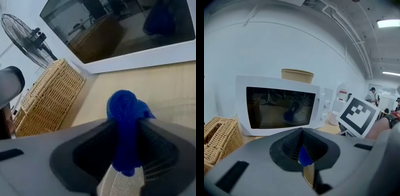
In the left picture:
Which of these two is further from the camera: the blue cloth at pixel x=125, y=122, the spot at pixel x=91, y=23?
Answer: spot at pixel x=91, y=23
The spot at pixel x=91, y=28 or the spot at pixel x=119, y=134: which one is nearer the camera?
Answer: spot at pixel x=119, y=134
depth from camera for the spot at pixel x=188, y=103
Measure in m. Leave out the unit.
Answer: 0.123
